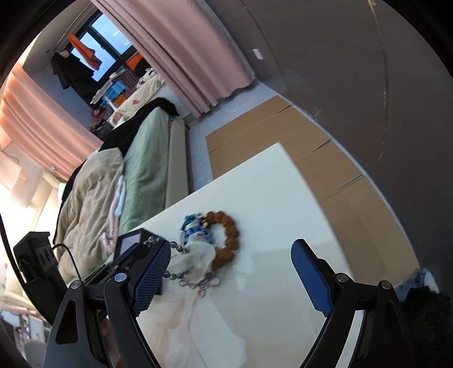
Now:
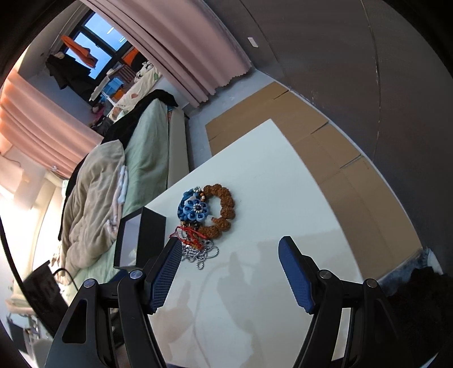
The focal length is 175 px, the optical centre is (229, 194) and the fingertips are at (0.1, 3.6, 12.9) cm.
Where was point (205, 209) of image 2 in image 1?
[208, 237]
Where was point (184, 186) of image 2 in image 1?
[185, 209]
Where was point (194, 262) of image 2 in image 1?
[195, 289]
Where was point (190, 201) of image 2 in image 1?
[192, 228]
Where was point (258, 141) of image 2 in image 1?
[264, 169]
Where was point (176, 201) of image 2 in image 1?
[176, 223]
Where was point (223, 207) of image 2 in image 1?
[228, 238]
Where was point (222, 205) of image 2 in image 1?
[227, 235]
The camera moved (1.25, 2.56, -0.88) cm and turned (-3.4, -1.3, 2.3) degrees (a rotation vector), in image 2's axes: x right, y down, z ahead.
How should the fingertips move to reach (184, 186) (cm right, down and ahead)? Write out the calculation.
Same point in image 1: (185, 209)
Lens distortion: small
Without the rotation = (185, 209) rotated by (3.4, 1.3, -2.3) degrees = (190, 200)
Shift in y = 200 - 186 = 14 px
Pixels from centre = 200 - 194 = 6 px
Depth = (focal length * move down - pixels from centre * move ahead) / shift = (175 * 2.56 - 6 * (-0.88)) / 14 = (448 - (-5.28)) / 14 = 453.28 / 14 = 32.4 cm
Right of the camera = (x - centre x) * depth / focal length = (184 - 229) * 32.4 / 175 = -8.3 cm
Down from the camera = (y - centre y) * depth / focal length = (186 - 194) * 32.4 / 175 = -1.5 cm
Offset = (right, down, depth) - fingertips = (-8.3, -1.5, 32.4) - (0.1, 3.6, 12.9) = (-8.4, -5.1, 19.5) cm
Is that point where the fingertips would close? no
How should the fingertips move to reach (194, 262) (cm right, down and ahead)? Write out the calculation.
Same point in image 1: (195, 289)
Lens distortion: too large to triangulate
Depth by eye ~ 24.2 cm
Right of the camera ~ -5.2 cm
Down from the camera ~ 10.1 cm
Offset = (right, down, depth) - fingertips = (-5.2, 10.1, 24.2) - (0.1, 3.6, 12.9) = (-5.3, 6.5, 11.3) cm
Is that point where the fingertips would close? no
